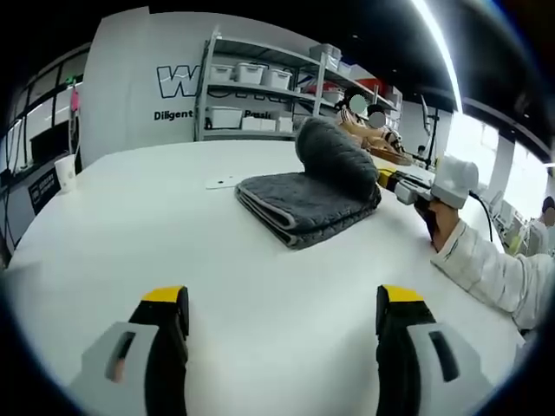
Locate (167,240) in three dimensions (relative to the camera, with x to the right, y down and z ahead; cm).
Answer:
(-12.5, 3.6, 17.2)

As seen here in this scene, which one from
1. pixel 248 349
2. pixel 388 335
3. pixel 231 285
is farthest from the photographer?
pixel 231 285

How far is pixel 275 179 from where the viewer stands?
286mm

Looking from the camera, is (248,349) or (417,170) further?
(417,170)

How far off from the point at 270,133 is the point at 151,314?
242.9cm

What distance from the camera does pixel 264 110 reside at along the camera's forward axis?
2.546 m

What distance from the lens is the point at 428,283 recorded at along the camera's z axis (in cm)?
14.7

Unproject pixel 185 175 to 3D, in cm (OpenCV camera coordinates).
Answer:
(-20.9, -7.0, 35.6)

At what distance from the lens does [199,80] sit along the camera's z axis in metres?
1.813

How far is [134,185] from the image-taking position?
0.937 feet

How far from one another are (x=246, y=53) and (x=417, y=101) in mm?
5661

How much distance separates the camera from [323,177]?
0.314 m

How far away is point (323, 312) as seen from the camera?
0.124 metres

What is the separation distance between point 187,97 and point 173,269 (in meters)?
2.543

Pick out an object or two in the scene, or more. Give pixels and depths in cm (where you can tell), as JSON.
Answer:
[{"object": "white table", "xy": [156, 225], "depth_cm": 19.0}, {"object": "grey towel", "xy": [305, 195], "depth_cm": 24.9}, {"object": "white sleeve", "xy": [494, 277]}]

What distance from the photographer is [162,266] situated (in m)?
0.139

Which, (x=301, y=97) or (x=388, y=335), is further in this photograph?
(x=301, y=97)

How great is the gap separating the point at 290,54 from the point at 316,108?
2.836 ft
